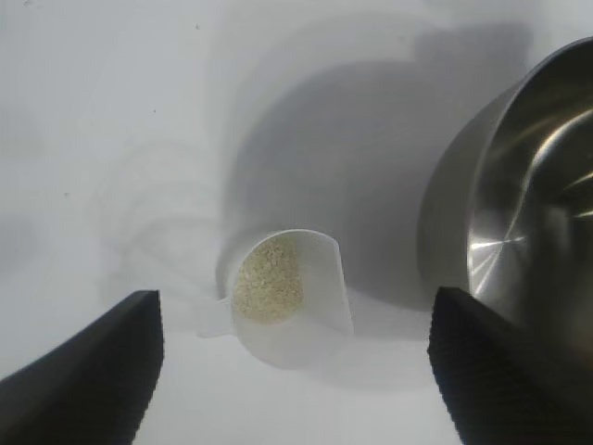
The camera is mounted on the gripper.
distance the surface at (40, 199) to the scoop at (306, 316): 18 cm
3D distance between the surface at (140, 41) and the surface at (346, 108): 14 cm
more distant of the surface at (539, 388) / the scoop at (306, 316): The scoop at (306, 316)
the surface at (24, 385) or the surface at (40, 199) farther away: The surface at (40, 199)
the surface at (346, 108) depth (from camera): 34 cm
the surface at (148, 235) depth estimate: 30 cm
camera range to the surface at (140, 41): 30 cm
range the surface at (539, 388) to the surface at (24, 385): 8 cm
